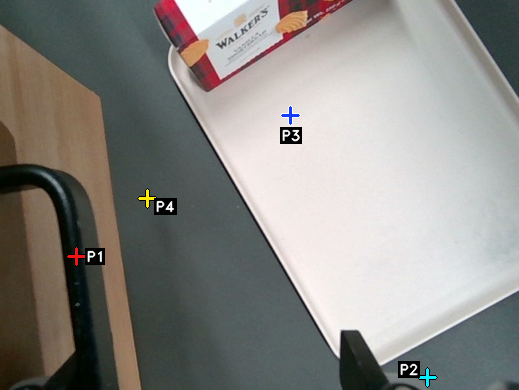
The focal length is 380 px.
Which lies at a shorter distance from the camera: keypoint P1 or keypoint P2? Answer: Keypoint P1.
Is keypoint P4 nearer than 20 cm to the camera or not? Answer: No.
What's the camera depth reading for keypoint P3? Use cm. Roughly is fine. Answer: 38 cm.
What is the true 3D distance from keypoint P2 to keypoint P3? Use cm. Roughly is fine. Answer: 29 cm.
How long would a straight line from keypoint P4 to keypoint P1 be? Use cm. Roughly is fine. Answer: 28 cm.
